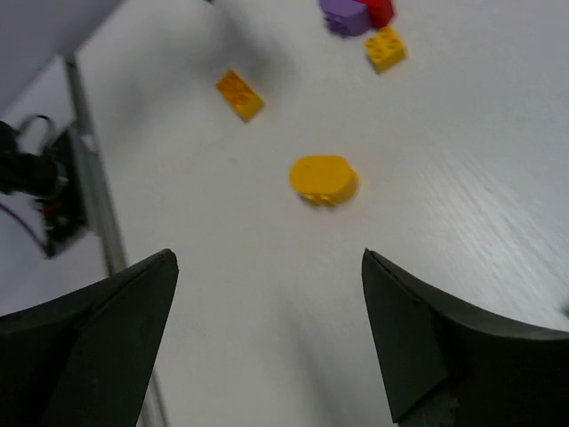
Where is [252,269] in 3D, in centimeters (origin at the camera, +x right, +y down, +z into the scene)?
(-3.5, 5.5, 38.0)

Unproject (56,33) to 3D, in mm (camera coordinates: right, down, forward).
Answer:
(-443, -360, 668)

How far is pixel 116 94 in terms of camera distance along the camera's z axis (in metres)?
0.581

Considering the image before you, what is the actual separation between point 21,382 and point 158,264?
68 millimetres

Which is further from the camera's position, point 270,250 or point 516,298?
point 270,250

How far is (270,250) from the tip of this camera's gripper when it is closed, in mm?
226

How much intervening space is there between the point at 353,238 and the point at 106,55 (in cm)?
58.1

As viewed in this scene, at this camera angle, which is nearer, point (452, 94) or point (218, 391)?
point (452, 94)

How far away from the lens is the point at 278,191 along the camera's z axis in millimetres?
387

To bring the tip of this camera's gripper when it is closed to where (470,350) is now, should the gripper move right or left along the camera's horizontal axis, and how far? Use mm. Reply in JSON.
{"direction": "right", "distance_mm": 41}

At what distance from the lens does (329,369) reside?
318 mm

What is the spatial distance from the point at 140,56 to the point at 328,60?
354 millimetres

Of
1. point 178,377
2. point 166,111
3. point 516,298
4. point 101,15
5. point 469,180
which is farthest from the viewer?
point 101,15

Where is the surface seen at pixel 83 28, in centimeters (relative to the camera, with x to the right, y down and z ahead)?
(-39.8, -37.6, 67.9)

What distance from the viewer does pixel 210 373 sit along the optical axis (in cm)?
37.4

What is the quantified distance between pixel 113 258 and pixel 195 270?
154 mm

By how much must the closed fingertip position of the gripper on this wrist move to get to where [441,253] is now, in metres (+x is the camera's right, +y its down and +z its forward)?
(0.141, 0.013, 0.148)

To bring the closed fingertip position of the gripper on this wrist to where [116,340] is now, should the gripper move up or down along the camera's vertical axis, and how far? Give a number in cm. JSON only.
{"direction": "down", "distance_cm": 1.7}

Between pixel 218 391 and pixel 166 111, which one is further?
pixel 166 111

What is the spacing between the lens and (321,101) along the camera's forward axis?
1.275 feet

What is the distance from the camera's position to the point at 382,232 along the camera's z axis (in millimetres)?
324

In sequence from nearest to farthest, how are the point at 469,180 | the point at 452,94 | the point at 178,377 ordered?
the point at 469,180, the point at 452,94, the point at 178,377

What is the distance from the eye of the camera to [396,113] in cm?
34.5

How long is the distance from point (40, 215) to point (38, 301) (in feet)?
0.480

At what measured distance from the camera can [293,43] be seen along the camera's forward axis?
42.7 centimetres

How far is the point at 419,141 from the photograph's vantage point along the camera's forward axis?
328 mm

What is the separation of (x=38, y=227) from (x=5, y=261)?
102 millimetres
